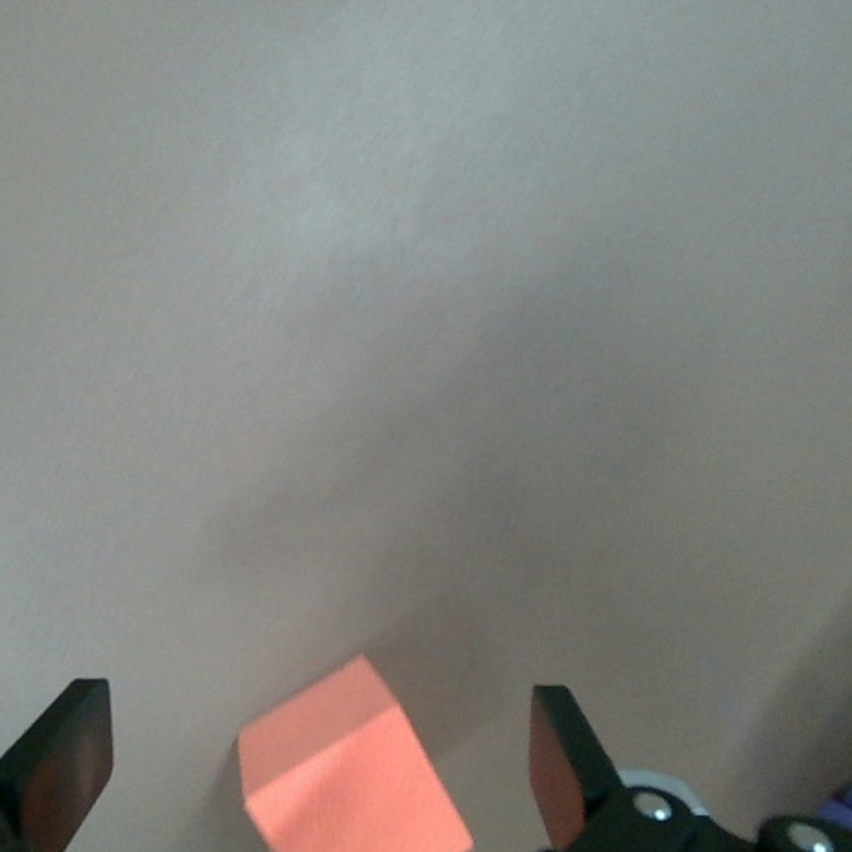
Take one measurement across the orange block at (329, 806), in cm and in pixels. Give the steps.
Physical size: about 6.0 cm
Endpoints: (268, 844), (424, 749)
Apparent size = sqrt((424 - 268)^2 + (844 - 749)^2) = 183 px
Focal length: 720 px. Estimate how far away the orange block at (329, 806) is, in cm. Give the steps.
Depth = focal length * physical size / apparent size = 720 * 6.0 / 183 = 23.6 cm
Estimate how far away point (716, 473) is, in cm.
34.3
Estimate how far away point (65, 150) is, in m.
0.280
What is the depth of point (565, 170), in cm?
32.8
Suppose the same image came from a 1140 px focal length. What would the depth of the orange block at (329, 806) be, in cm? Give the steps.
Depth = focal length * physical size / apparent size = 1140 * 6.0 / 183 = 37.4 cm
